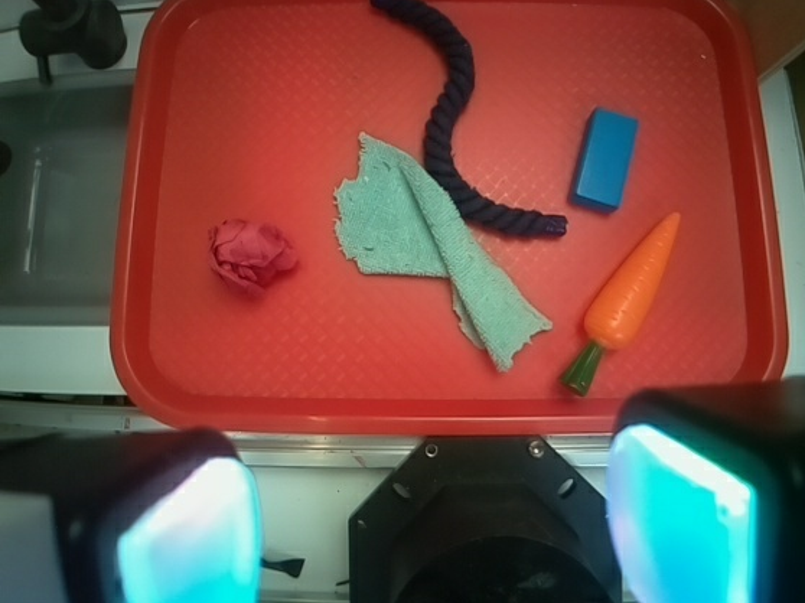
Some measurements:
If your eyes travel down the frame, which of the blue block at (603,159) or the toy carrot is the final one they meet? The toy carrot
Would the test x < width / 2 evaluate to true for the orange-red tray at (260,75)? Yes
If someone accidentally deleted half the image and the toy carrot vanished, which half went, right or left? Right
